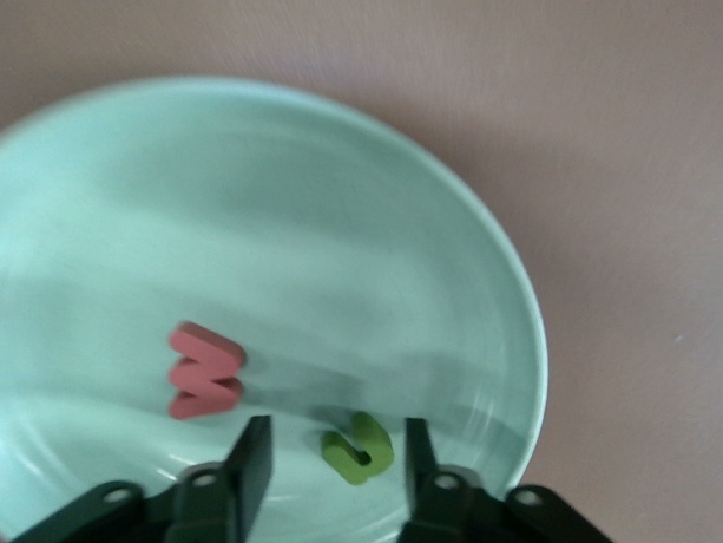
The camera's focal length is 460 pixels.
Estimate the distance between the camera and the green plate at [286, 204]. 145 mm
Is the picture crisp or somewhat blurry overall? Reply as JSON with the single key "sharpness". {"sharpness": "somewhat blurry"}
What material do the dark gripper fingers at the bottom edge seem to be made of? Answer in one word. Plastic
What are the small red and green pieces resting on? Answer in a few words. A pale green plate
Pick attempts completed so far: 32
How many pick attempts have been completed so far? 32 pick attempts have been completed so far.
Is the camera closer to point [630, 393] than to point [664, 142]? No
